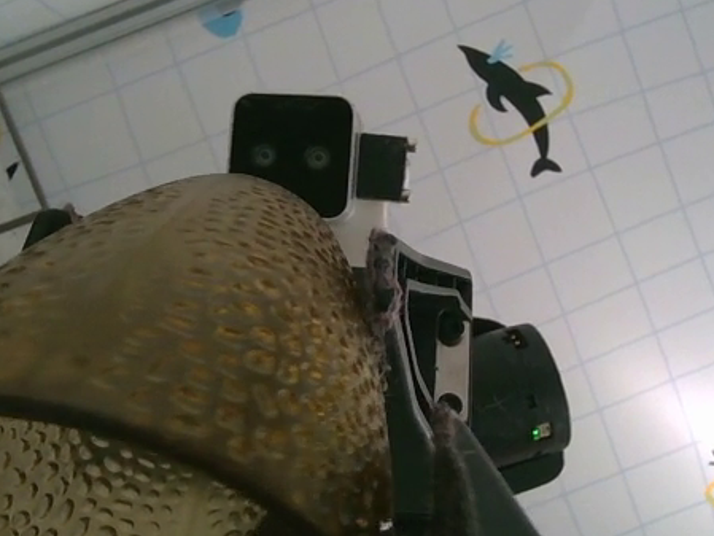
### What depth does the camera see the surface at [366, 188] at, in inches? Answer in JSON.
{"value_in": 8.1}

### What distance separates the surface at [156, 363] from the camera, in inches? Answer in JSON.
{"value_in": 2.5}

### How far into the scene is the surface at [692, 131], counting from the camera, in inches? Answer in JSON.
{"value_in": 28.6}

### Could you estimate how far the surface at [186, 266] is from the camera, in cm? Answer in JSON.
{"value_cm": 8.4}

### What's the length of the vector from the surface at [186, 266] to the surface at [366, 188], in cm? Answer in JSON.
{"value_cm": 12.7}

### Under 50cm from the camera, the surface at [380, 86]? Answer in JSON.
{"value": false}

